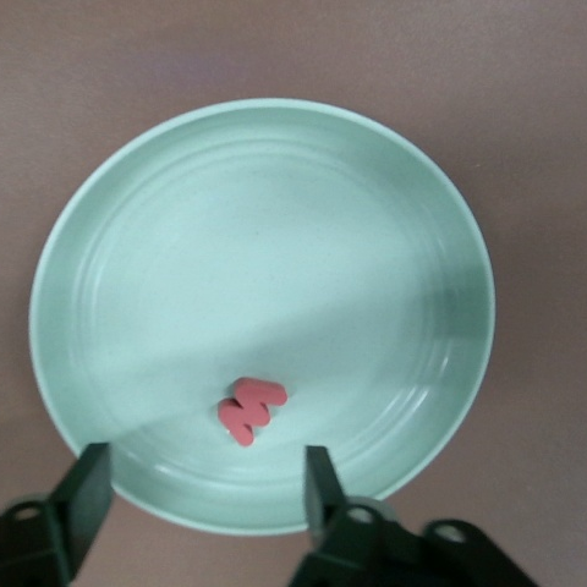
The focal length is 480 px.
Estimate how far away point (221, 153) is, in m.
0.193
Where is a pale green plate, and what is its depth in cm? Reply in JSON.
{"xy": [278, 241], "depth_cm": 21.1}
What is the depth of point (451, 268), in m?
0.206
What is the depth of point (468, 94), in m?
0.202
